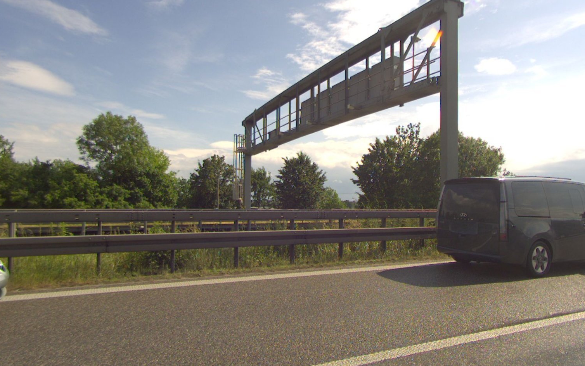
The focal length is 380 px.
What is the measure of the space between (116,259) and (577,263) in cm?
1011

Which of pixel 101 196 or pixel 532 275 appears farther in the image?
pixel 101 196

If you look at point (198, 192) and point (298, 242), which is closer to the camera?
point (298, 242)

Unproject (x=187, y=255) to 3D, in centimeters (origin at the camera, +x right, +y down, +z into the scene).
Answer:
(-223, 149, 808)

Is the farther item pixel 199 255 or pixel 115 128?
pixel 115 128

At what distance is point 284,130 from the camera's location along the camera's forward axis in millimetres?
22421

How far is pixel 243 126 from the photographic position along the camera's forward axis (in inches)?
1200

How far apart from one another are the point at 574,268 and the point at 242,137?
985 inches

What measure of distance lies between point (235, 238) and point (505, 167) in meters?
48.5

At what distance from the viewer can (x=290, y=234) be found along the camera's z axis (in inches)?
331

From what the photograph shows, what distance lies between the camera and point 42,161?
2955 centimetres

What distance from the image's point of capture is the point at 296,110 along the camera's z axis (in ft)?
77.5

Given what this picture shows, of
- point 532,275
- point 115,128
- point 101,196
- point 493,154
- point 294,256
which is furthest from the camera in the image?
point 493,154

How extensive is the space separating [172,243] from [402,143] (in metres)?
37.3

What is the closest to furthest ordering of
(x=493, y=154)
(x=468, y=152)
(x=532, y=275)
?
(x=532, y=275) < (x=468, y=152) < (x=493, y=154)

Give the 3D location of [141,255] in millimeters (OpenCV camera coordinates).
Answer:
(-3185, 1482, 8050)

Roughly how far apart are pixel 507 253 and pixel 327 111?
485 inches

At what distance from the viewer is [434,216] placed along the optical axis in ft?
26.6

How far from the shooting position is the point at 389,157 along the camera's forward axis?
39.8m

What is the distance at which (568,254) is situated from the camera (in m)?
8.09

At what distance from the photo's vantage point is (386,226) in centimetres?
948

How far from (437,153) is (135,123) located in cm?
2784

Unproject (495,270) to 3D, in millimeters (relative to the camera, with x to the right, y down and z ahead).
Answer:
(4079, 1687, 7614)
